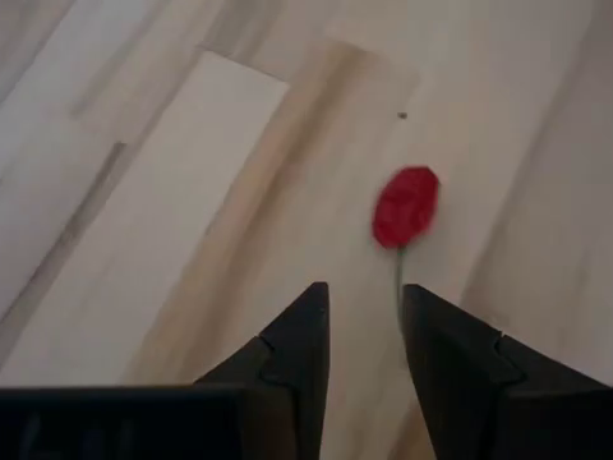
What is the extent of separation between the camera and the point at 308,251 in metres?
0.153

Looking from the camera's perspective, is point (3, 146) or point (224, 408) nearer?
point (224, 408)

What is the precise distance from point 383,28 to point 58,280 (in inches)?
6.50

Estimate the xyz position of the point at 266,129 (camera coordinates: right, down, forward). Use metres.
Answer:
(-0.016, -0.040, 0.167)

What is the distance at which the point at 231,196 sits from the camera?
0.163m

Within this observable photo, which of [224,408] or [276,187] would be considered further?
[276,187]

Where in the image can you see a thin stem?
[399,276]

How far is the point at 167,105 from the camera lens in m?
0.176

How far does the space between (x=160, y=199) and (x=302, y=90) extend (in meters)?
0.072

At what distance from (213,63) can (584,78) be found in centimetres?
14.9

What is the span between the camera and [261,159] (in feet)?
0.540

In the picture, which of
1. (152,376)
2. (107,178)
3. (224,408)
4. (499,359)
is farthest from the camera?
(107,178)

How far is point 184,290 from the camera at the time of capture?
156 mm

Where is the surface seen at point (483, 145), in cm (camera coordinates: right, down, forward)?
(6.7, -3.2, 15.3)

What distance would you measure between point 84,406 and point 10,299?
0.162 metres

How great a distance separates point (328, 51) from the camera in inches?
6.75

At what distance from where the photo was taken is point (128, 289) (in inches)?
6.28

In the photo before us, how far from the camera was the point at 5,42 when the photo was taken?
0.645 ft
